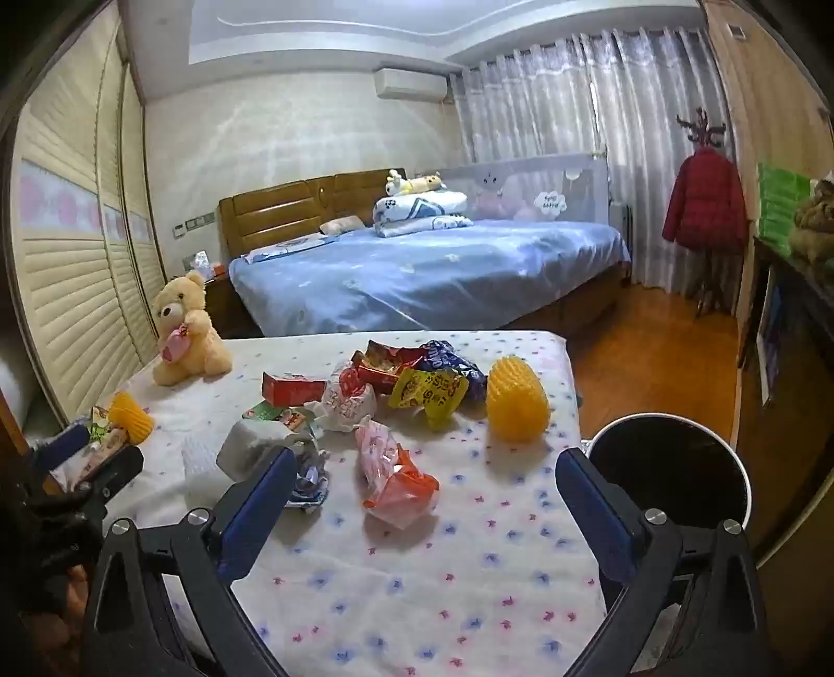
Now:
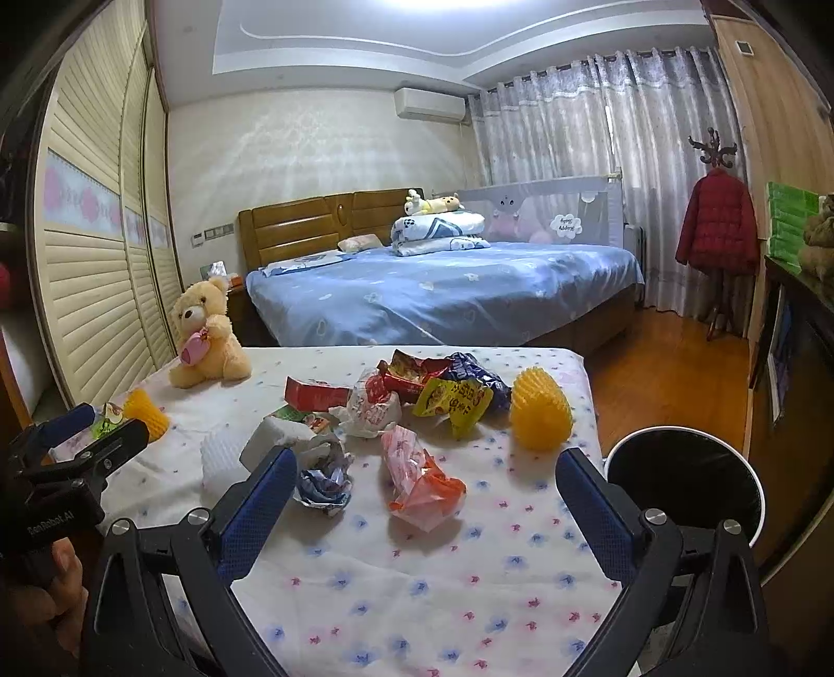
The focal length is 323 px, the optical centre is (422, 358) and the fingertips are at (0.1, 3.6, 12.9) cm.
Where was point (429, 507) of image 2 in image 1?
[402, 505]
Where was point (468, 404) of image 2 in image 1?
[443, 395]
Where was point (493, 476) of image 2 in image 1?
[470, 469]
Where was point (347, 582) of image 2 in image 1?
[326, 581]
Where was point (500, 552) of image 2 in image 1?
[475, 549]
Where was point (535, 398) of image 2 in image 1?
[510, 390]
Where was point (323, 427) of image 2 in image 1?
[300, 422]
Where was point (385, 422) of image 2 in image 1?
[360, 415]
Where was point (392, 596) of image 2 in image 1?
[369, 594]
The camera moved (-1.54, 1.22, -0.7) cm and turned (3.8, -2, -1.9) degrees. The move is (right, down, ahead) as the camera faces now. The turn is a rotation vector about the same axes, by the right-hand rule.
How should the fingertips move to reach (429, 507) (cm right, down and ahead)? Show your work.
In image 1: (402, 505)
Lens distortion: small
With the camera's turn undone = (402, 505) rotated by (-3.8, 2, 1.9) degrees = (407, 531)
Disparity in y = 531 - 507 = 24 px
Pixels from centre = 531 - 358 = 173 px
Depth = (focal length · move down - pixels from centre · move ahead) / disparity = (323 · 1.22 - 173 · (-0.7)) / 24 = (394.06 - (-121.1)) / 24 = 515.16 / 24 = 21.5 cm
Right of the camera ≈ 0.5 cm
Down from the camera ≈ 10.8 cm
Offset = (right, down, depth) - fingertips = (0.5, 10.8, 21.5) - (0.1, 3.6, 12.9) = (0.4, 7.2, 8.6) cm
Is that point where the fingertips would close? no
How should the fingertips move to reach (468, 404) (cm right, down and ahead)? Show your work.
In image 1: (443, 395)
Lens distortion: small
With the camera's turn undone = (443, 395) rotated by (-3.8, 2, 1.9) degrees = (453, 418)
Disparity in x = 453 - 468 = -15 px
Pixels from centre = 453 - 422 = 31 px
Depth = (focal length · move right - pixels from centre · move ahead) / disparity = (323 · (-1.54) - 31 · (-0.7)) / (-15) = (-497.42 - (-21.7)) / (-15) = -475.72 / (-15) = 31.7 cm
Right of the camera = (x - centre x) · depth / focal length = (468 - 422) · 31.7 / 323 = 4.5 cm
Down from the camera = (y - centre y) · depth / focal length = (404 - 358) · 31.7 / 323 = 4.5 cm
Offset = (right, down, depth) - fingertips = (4.5, 4.5, 31.7) - (0.1, 3.6, 12.9) = (4.4, 0.9, 18.8) cm
Is that point where the fingertips would close? no
